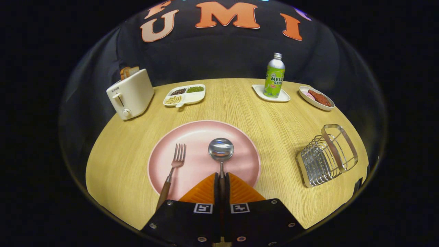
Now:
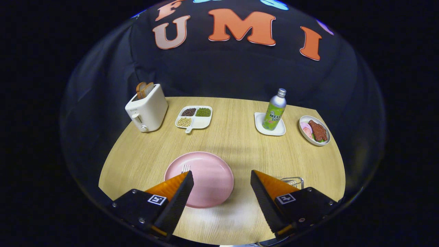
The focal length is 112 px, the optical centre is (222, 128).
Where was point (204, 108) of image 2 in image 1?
[195, 86]
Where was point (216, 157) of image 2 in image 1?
[222, 124]
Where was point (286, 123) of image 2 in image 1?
[287, 92]
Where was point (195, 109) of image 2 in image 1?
[185, 89]
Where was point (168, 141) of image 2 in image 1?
[155, 122]
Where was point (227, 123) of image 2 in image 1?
[225, 96]
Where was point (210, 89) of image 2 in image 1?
[198, 73]
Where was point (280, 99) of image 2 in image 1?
[278, 61]
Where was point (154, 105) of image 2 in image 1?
[138, 84]
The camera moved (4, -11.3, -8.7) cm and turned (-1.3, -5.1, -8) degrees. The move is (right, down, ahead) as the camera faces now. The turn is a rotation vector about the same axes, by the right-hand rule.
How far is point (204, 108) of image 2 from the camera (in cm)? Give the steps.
Same point in image 1: (195, 86)
Lens distortion: too large to triangulate
Depth by eye ~ 52.6 cm
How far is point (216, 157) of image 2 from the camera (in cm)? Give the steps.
Same point in image 1: (222, 124)
Lens distortion: too large to triangulate
Depth by eye ~ 32.9 cm
